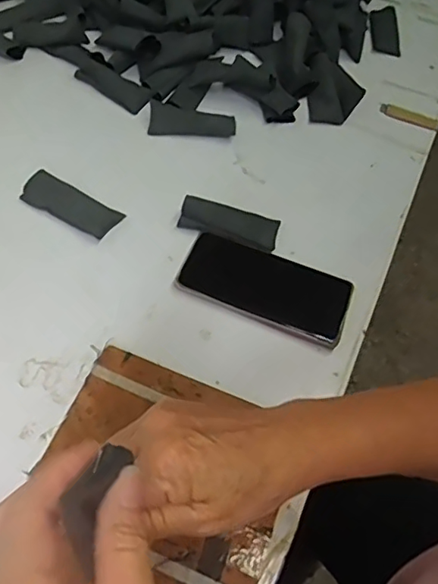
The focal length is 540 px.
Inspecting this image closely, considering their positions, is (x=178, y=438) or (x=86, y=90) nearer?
(x=178, y=438)

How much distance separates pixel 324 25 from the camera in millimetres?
699

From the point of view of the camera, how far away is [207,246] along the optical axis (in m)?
0.536

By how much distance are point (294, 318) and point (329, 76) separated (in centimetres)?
35.7

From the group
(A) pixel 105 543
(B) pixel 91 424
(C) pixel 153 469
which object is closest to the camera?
(A) pixel 105 543

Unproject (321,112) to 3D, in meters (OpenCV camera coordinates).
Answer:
(0.130, -0.228, 0.678)

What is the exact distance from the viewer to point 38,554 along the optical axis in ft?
0.604

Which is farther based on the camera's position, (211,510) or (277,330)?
(277,330)

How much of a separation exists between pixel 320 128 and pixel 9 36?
1.415 feet

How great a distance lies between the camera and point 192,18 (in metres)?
0.672

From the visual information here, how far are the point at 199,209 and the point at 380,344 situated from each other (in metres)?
0.951

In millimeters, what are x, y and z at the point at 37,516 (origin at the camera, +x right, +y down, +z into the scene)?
(-64, 78, 192)

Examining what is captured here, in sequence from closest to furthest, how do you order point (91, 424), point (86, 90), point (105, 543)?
point (105, 543) < point (91, 424) < point (86, 90)

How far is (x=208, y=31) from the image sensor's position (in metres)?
0.655

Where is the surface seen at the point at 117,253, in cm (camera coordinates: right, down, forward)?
(-10.2, -3.9, 53.4)

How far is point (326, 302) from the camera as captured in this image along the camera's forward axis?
519 millimetres

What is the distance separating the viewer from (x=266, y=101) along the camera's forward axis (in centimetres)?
66.0

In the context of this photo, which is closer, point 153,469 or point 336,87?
point 153,469

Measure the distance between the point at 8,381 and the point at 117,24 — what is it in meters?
0.501

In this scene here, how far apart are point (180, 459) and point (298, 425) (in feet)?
0.236

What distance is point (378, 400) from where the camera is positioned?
1.054 ft

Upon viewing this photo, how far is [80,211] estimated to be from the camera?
1.787 feet

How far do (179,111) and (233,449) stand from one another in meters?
0.475
